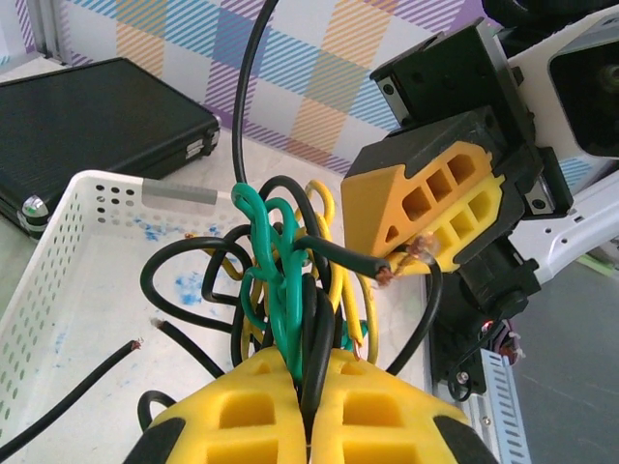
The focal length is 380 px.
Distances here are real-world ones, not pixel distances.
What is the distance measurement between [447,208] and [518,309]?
1.160 feet

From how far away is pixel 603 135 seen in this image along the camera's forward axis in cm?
13.7

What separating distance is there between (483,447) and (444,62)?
0.478 ft

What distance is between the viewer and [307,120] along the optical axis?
71.5cm

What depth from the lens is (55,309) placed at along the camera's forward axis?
360mm

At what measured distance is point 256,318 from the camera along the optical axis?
11.3cm

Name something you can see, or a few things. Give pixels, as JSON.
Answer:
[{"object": "cables", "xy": [287, 280]}]

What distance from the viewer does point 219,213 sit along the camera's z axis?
17.52 inches

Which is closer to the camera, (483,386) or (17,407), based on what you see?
(17,407)

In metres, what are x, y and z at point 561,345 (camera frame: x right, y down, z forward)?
(0.387, 0.169, 0.566)

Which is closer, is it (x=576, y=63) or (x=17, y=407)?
(x=576, y=63)

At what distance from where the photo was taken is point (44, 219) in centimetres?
37.9

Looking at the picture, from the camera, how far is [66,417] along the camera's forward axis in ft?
1.023

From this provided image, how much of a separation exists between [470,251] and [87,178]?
37.8 centimetres

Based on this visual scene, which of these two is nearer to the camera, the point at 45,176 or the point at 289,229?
the point at 289,229

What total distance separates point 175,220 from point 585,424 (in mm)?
573

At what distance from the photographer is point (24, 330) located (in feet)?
0.984

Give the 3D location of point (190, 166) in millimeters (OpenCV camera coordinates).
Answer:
(-172, -100, 572)
